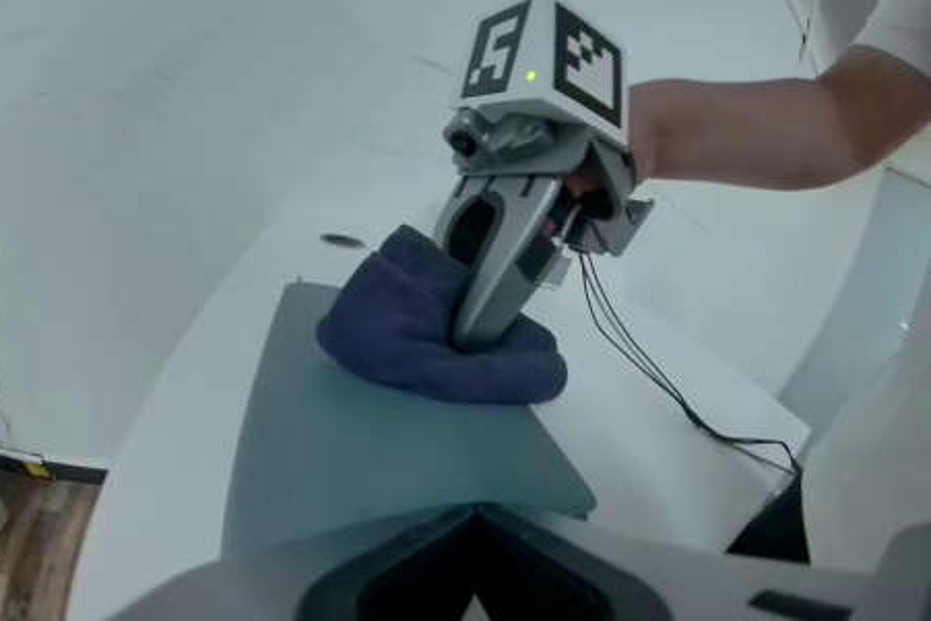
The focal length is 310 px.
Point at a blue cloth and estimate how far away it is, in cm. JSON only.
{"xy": [389, 324], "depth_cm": 15.2}
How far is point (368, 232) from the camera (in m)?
0.50
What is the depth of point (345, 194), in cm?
48.0
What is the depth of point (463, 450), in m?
0.14
